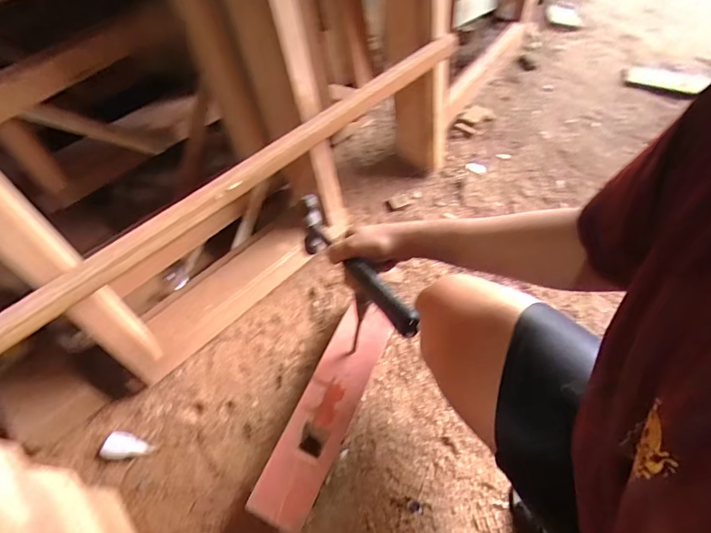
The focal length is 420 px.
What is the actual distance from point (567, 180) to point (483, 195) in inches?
8.23

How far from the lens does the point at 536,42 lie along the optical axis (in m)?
1.168

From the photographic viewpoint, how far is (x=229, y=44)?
27.88 inches

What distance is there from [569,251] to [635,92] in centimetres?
86.9

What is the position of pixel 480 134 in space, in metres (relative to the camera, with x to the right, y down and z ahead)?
(0.320, -0.338, 1.069)

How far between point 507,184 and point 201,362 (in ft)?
2.630

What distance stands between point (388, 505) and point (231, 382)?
1.169ft

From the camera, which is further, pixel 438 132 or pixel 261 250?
pixel 438 132

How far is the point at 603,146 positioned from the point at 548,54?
32.1 cm

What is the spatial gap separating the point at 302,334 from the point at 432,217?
40.8 cm

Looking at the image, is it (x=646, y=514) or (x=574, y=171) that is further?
(x=574, y=171)

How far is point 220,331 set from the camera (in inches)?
32.70

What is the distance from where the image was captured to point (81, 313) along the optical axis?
597 mm

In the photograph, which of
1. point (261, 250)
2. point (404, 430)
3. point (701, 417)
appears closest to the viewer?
point (701, 417)

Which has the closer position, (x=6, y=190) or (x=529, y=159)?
(x=6, y=190)

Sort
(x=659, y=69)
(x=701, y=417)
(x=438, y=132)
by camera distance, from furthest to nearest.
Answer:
(x=659, y=69)
(x=438, y=132)
(x=701, y=417)

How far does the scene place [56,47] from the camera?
873 millimetres

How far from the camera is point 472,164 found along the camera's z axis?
103.4 centimetres

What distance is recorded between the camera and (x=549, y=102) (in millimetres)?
1101

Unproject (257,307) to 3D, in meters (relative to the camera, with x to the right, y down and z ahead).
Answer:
(-0.205, 0.086, 0.873)

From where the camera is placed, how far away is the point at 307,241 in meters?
0.670

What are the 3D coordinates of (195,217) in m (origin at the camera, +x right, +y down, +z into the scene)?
(-0.237, -0.073, 0.619)

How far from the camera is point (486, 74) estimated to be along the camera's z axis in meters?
1.055
